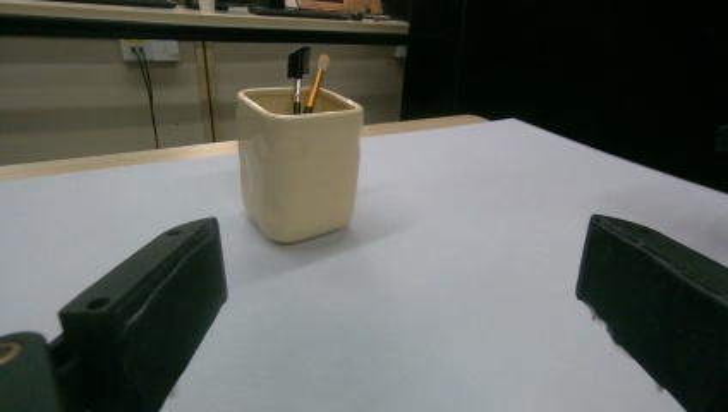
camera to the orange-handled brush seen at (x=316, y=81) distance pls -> Close to 0.325 m.
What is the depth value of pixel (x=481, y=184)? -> Pixel (x=481, y=184) sits about 0.447 m away.
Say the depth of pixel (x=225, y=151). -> Approximately 0.508 m.
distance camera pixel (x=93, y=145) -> It's 1.251 m away.
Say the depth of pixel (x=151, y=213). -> About 0.327 m.
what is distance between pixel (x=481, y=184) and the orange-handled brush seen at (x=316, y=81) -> Best guess: 0.236 m.
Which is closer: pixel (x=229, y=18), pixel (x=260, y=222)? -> Pixel (x=260, y=222), I think.
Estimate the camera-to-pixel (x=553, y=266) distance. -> I'd estimate 0.317 m.
